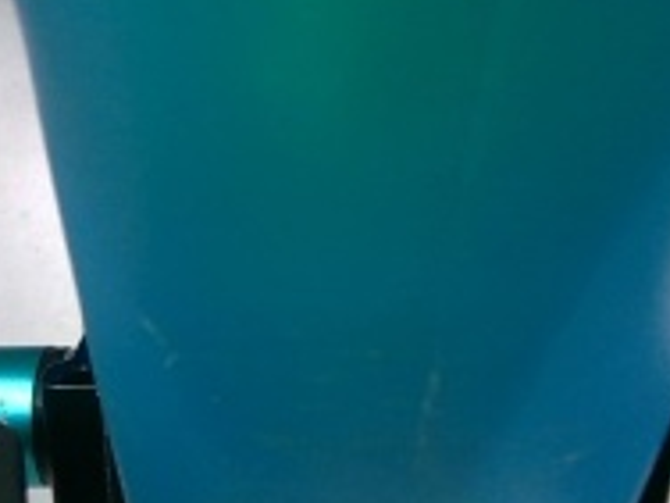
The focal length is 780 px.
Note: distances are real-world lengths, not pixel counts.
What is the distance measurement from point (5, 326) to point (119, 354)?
0.188m

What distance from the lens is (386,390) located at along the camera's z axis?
5.6 cm

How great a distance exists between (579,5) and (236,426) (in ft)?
0.123

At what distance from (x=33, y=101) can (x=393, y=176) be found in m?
0.301

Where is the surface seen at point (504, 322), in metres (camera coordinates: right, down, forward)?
(0.011, 0.005, 0.053)

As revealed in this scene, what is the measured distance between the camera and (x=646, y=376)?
63mm

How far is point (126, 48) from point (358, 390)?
0.028 meters

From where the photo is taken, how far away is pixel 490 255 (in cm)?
5.0

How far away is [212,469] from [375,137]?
0.033 meters

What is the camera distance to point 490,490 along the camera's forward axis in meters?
0.064

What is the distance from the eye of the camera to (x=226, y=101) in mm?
44

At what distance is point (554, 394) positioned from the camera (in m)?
0.059

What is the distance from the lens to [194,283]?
0.052 m

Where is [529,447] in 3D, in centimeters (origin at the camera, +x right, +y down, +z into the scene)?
(1.5, 1.5, 6.2)

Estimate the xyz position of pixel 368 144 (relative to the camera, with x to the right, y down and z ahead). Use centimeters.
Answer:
(0.2, -0.6, 4.4)

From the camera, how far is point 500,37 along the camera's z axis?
0.136 feet

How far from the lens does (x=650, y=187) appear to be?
49 millimetres
